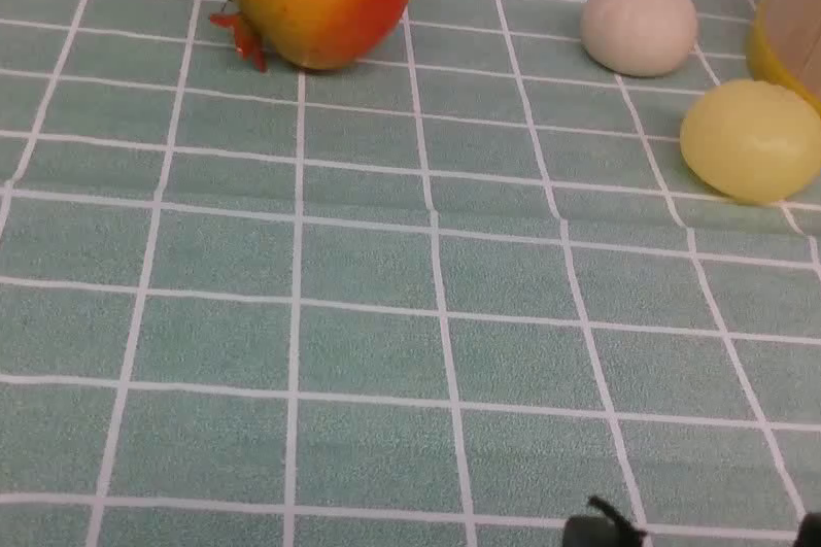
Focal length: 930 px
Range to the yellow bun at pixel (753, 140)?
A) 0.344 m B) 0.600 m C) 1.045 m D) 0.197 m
A) 0.344 m
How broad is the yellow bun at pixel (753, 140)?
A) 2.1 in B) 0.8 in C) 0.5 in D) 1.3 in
A) 2.1 in
